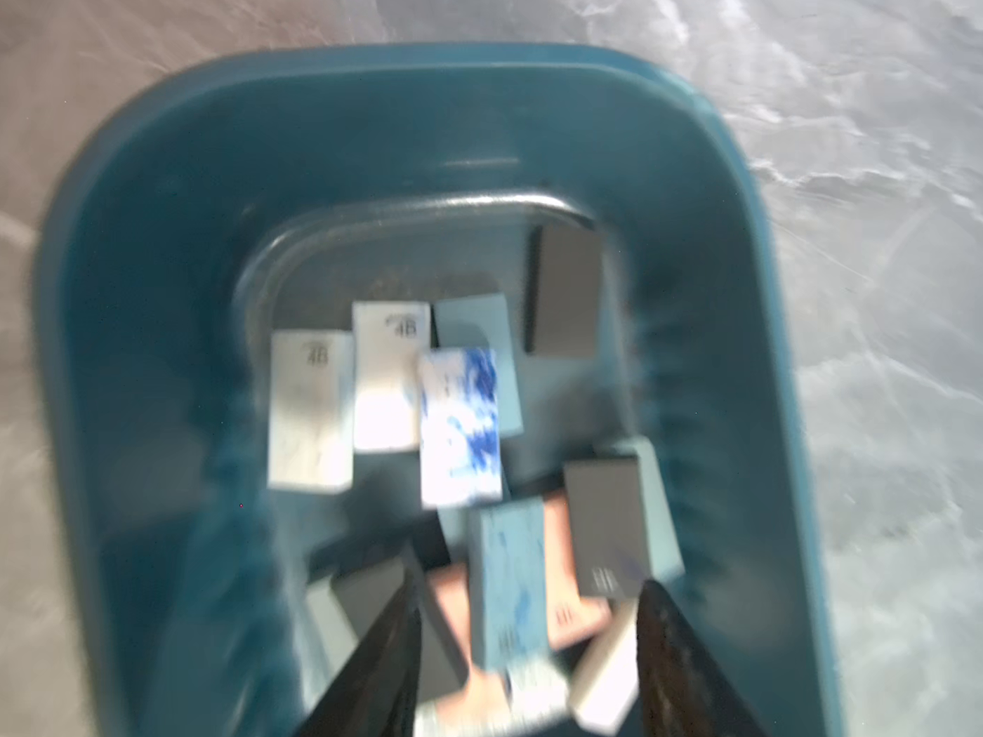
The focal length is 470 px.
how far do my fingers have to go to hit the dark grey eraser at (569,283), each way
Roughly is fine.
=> Right: 1 centimetre; up: 3 centimetres; forward: 9 centimetres
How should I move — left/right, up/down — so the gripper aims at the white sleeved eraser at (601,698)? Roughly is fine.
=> Right: 2 centimetres; down: 9 centimetres
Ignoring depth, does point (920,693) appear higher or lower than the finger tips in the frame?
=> Lower
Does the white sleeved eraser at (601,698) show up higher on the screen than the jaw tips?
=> No
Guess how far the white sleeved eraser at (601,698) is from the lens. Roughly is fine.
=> 16 centimetres
